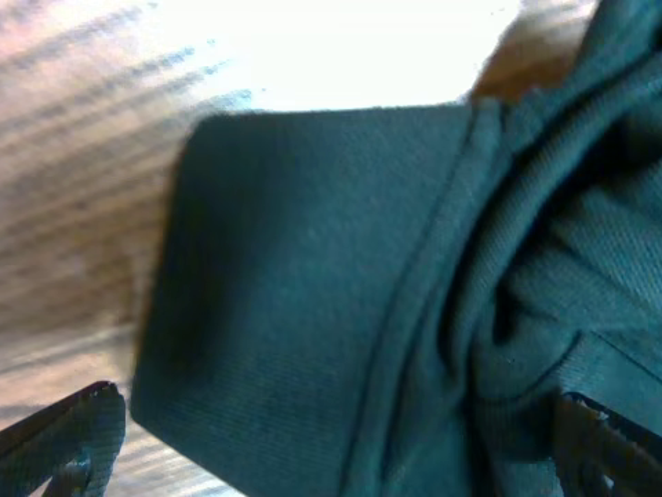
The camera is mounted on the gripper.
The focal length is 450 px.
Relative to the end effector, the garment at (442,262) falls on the right.
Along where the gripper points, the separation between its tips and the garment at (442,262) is two centimetres.
